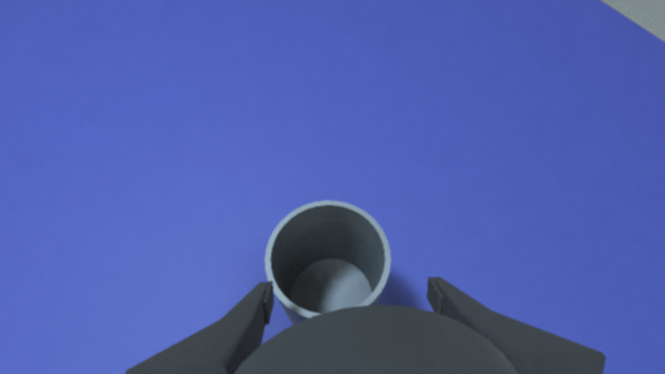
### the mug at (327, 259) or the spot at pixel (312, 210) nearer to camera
Closer: the spot at pixel (312, 210)

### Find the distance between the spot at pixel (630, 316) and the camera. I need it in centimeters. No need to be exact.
That's 25 cm.

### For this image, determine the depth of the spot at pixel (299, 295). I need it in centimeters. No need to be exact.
26 cm, roughly.

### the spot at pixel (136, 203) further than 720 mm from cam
no

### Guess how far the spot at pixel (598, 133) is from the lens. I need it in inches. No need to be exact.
It's about 14 in away.

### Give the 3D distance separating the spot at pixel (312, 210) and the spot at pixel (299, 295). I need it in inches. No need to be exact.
Approximately 4 in.

